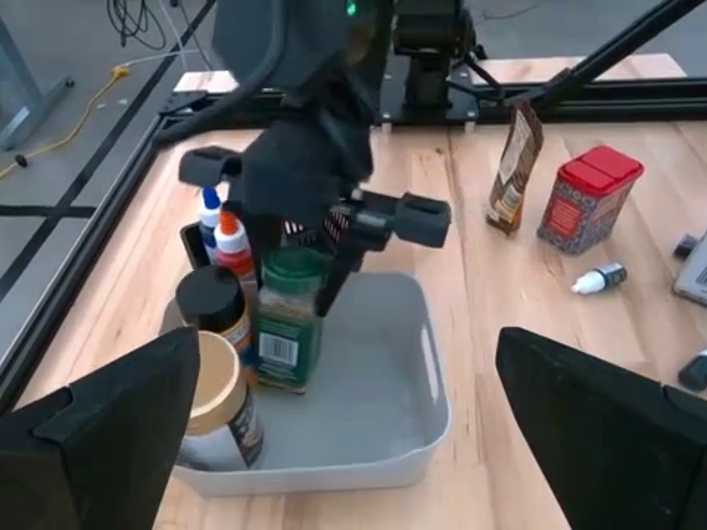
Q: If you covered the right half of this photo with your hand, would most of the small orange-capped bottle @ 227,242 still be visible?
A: yes
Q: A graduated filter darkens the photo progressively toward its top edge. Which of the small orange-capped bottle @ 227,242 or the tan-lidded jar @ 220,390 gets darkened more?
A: the small orange-capped bottle
